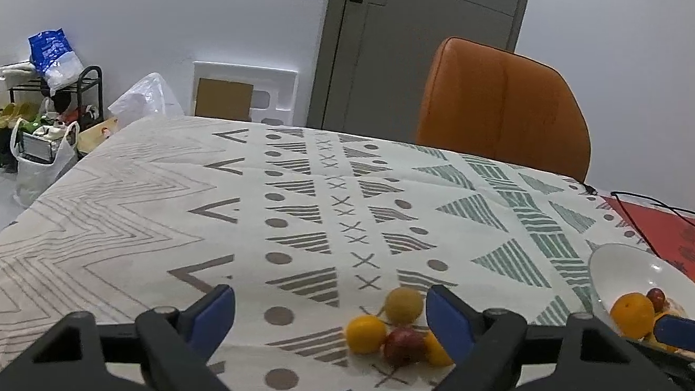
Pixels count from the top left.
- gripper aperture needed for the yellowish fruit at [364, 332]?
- 2.5 centimetres
